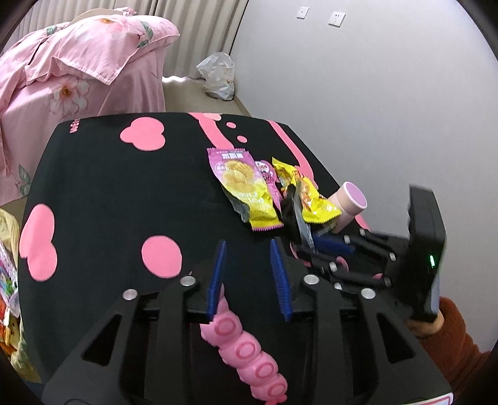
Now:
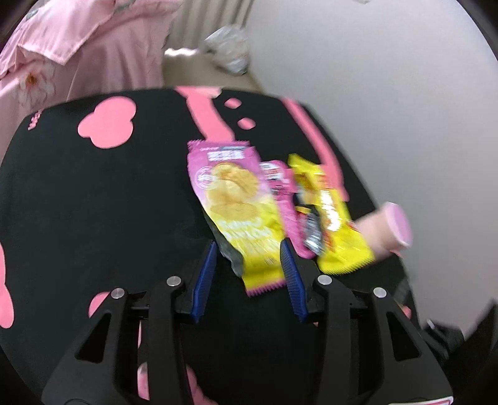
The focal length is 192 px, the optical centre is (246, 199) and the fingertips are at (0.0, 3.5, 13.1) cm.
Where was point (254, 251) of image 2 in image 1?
[255, 207]
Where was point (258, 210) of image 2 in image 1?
[255, 187]
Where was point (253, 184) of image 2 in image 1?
[250, 172]
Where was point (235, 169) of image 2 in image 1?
[239, 163]
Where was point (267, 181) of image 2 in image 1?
[259, 171]
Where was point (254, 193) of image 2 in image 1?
[252, 177]
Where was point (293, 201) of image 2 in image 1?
[277, 186]
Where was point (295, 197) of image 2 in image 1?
[278, 182]
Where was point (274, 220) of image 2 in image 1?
[266, 193]
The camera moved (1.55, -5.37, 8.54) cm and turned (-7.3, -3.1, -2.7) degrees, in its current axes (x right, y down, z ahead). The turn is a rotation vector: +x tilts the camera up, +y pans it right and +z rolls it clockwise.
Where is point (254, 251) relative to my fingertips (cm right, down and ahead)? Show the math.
Match in image 1: (255, 207)
Lens distortion: small
With the camera's turn undone = (255, 207) rotated by (7.3, 3.1, 2.7) degrees = (266, 183)
Shift in y = 183 - 251 = -68 px
Pixels from centre = 183 - 199 = -16 px
Depth = (focal length × move down - pixels from centre × move ahead) / shift = (192 × (-5.37) - (-16) × 8.54) / (-68) = (-1031.04 - (-136.64)) / (-68) = -894.4 / (-68) = 13.2 cm
Right of the camera ≈ 0.5 cm
Down from the camera ≈ 3.7 cm
Offset = (right, down, depth) - fingertips = (0.5, 3.7, 13.2) - (0.0, 3.5, 13.1) = (0.5, 0.2, 0.1) cm
If I closed now, would that point be between the fingertips? yes
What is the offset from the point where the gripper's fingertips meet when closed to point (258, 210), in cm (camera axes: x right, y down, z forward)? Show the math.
Match in image 1: (255, 187)
Lens distortion: small
With the camera's turn undone = (255, 187) rotated by (7.3, 3.1, 2.7) degrees = (267, 163)
Shift in y = 163 - 210 = -47 px
Pixels from centre = 163 - 199 = -36 px
Depth = (focal length × move down - pixels from centre × move ahead) / shift = (192 × (-5.37) - (-36) × 8.54) / (-47) = (-1031.04 - (-307.44)) / (-47) = -723.6 / (-47) = 15.4 cm
Right of the camera = (x - centre x) × depth / focal length = (258 - 246) × 15.4 / 192 = 1.0 cm
Down from the camera = (y - centre y) × depth / focal length = (210 - 199) × 15.4 / 192 = 0.9 cm
Offset = (right, down, depth) - fingertips = (1.0, 0.9, 15.4) - (0.0, 3.5, 13.1) = (1.0, -2.6, 2.3) cm
If I closed now, would that point be between the fingertips? no
